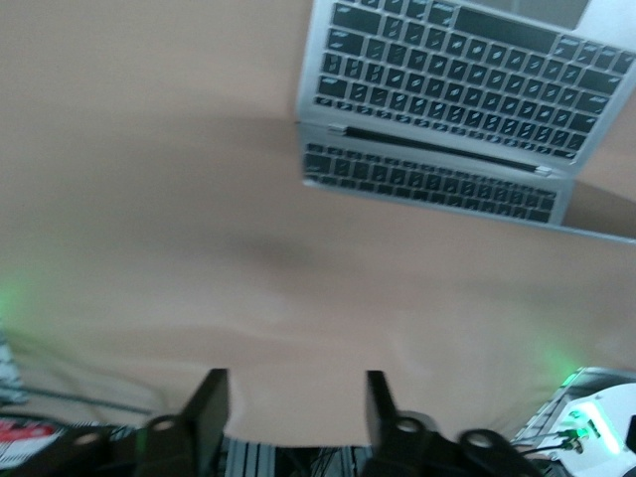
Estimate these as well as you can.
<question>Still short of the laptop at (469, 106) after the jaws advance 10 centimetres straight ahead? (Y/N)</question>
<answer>Y</answer>
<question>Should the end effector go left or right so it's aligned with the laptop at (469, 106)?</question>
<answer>right</answer>
